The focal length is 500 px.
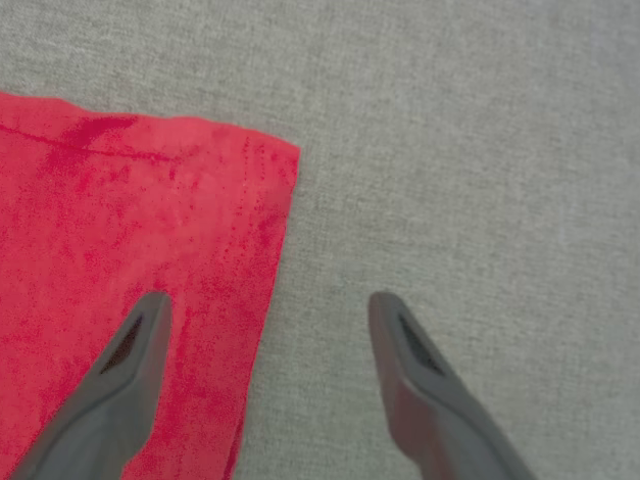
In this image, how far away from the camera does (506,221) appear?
190 mm

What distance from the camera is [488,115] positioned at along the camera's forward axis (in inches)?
7.76

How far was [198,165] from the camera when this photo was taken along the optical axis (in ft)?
0.51

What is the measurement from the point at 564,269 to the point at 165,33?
0.17 m

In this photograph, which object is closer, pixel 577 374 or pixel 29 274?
pixel 29 274

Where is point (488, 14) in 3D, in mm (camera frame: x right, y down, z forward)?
(65, -88, 209)

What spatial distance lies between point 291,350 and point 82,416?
9.4 centimetres

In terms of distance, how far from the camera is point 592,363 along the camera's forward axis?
0.625ft

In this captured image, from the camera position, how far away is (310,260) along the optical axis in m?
0.17

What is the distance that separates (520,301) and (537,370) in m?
0.03

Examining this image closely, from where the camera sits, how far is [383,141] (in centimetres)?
18.2

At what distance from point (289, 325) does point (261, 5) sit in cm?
11.2

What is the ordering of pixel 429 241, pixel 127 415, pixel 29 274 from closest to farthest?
pixel 127 415
pixel 29 274
pixel 429 241

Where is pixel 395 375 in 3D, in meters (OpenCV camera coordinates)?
(0.013, 0.023, 0.087)

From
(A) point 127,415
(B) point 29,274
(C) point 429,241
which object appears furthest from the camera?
(C) point 429,241

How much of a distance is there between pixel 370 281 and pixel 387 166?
0.04m

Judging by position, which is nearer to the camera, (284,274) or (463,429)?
(463,429)

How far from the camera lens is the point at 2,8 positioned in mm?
154

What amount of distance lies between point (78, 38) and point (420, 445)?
158 mm

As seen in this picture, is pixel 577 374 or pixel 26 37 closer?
pixel 26 37

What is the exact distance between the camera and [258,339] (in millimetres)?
155

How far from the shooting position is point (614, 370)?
0.19 metres

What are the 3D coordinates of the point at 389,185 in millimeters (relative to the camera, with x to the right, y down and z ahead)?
(23, -19, 179)
